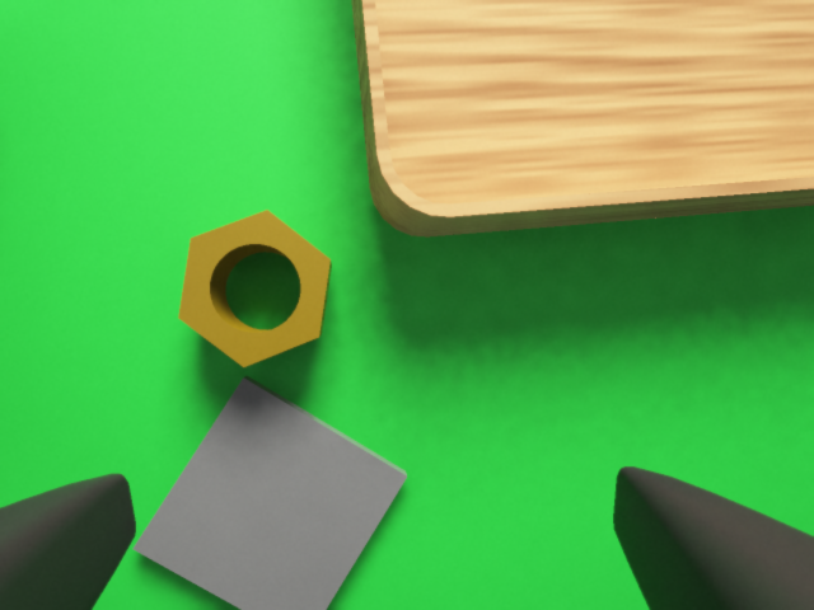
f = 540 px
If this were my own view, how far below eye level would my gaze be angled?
around 83°
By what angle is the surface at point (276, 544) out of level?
around 0°
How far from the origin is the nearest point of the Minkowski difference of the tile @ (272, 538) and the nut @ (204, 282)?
around 0.5 cm
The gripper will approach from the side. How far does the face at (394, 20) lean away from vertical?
around 90°
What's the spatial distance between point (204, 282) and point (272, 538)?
around 8.0 cm
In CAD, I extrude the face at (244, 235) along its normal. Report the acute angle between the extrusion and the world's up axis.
around 0°
